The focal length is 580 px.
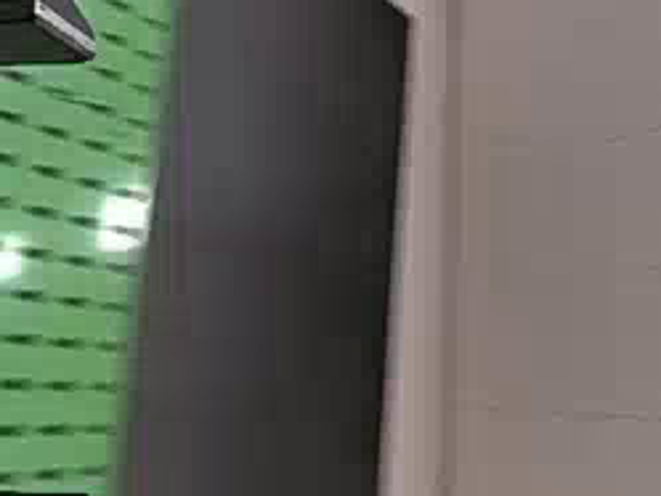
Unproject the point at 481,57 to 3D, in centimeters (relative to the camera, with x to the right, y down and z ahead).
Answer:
(40.2, -50.5, 151.4)

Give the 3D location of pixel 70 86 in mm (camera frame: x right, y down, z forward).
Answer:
(-318, -198, 739)

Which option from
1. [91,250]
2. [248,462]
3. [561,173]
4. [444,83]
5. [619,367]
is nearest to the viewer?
[91,250]

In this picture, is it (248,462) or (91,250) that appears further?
(248,462)

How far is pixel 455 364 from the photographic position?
137.4 centimetres

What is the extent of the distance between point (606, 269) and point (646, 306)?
113 mm

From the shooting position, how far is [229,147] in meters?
0.97

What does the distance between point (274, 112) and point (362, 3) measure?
15.10 inches

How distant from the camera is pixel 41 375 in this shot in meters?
0.67

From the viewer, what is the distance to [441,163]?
1.48m

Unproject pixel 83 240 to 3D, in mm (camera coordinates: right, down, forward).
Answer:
(-300, -9, 725)

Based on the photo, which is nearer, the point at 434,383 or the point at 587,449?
the point at 587,449

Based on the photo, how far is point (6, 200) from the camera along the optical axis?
0.67 meters

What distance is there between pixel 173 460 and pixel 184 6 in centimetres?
69.7

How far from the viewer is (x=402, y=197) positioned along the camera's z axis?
1274 millimetres

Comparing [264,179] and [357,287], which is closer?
[264,179]

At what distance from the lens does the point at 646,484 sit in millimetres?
1019

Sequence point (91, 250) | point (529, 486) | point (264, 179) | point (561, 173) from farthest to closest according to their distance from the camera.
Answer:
point (561, 173)
point (529, 486)
point (264, 179)
point (91, 250)

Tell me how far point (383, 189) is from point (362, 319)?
0.29 metres

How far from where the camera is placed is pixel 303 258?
1067mm

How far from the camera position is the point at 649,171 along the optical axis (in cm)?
114.3

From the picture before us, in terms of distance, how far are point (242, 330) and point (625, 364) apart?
0.75m

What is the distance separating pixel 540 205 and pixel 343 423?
26.32 inches
